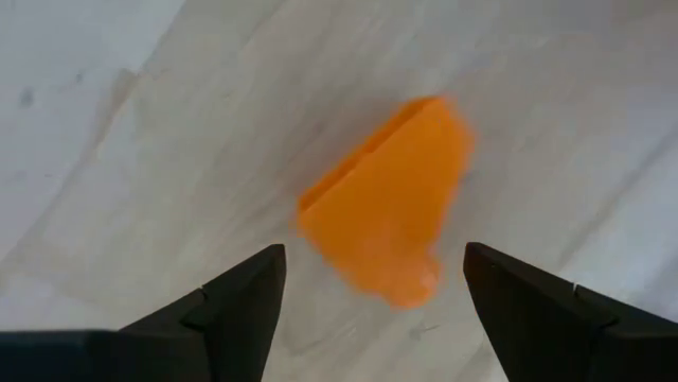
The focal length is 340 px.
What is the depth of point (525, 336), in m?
0.077
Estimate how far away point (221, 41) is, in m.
0.123
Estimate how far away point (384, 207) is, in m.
0.125
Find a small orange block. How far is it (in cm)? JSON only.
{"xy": [387, 212], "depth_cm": 12.5}
